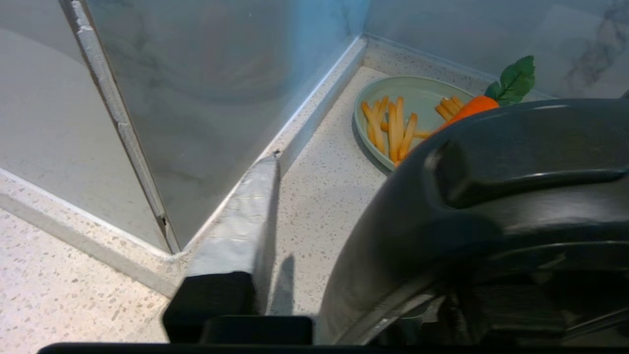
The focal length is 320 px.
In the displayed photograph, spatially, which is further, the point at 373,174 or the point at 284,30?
the point at 373,174

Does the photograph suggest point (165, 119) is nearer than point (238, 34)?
Yes

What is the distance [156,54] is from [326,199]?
0.219 m

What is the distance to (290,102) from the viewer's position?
312 millimetres

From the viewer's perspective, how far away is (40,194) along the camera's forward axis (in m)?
0.231

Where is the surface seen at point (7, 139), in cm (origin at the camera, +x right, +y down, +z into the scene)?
(-18.9, -2.8, 19.2)

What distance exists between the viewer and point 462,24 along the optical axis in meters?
0.392

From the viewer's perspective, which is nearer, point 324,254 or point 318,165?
point 324,254

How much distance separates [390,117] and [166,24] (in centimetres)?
30.0

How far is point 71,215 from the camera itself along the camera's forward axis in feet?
0.740

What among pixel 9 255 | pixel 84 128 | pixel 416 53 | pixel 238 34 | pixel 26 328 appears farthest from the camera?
pixel 416 53

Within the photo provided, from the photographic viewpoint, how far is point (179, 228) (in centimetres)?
20.4

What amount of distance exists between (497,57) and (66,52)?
1.470 ft

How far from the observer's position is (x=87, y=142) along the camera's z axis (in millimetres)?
150

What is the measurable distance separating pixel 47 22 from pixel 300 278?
22.3 centimetres

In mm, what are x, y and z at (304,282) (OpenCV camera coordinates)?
(-9, 82, 263)

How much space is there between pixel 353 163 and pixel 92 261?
0.259m

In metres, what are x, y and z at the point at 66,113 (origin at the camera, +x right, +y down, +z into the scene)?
(-0.111, -0.031, 0.139)

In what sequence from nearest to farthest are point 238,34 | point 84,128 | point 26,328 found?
point 84,128, point 238,34, point 26,328

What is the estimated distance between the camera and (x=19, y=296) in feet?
0.736

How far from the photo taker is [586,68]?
375 millimetres

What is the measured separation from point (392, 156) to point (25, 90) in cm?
30.5

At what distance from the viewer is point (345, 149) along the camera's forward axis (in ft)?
1.225
